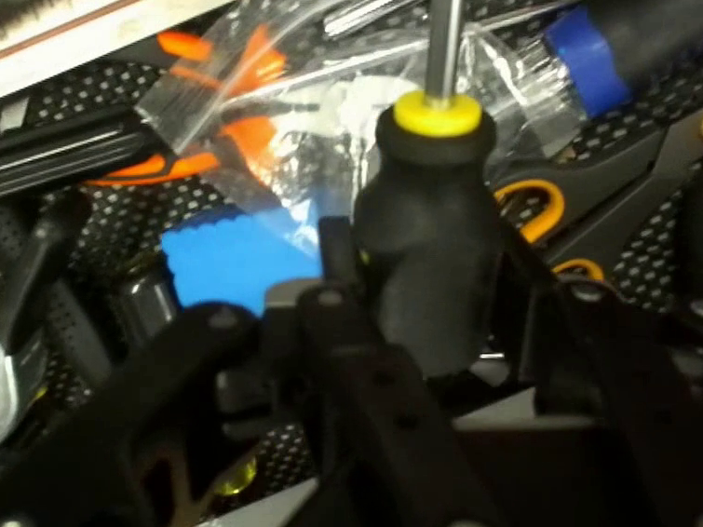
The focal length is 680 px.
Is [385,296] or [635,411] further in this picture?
[385,296]

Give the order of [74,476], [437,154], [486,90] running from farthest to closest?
[486,90], [437,154], [74,476]

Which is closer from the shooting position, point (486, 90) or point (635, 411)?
point (635, 411)

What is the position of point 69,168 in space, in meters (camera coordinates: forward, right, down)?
(0.267, -0.113, -0.038)

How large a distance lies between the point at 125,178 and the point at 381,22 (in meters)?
0.121

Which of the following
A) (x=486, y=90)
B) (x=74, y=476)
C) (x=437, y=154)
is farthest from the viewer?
(x=486, y=90)

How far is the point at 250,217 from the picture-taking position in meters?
0.263

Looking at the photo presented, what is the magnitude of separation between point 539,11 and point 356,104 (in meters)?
0.079

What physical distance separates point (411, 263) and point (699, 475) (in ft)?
0.239

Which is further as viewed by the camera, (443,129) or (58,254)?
(58,254)

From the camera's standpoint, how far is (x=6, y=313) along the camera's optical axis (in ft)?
0.856

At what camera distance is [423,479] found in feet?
0.252

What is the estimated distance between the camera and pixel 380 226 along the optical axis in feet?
0.473

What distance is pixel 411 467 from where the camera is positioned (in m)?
0.079

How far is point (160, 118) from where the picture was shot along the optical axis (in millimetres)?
266

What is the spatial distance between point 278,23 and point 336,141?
0.053 meters

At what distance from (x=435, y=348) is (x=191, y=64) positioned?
0.174 metres

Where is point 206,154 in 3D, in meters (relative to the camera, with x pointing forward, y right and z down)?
(0.267, -0.058, -0.043)

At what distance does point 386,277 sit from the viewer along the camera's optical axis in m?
0.146

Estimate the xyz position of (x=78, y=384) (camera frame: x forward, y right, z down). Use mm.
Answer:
(318, -129, 57)

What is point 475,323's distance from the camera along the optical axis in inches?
6.00

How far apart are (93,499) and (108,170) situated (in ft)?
0.694

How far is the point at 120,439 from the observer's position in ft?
0.295
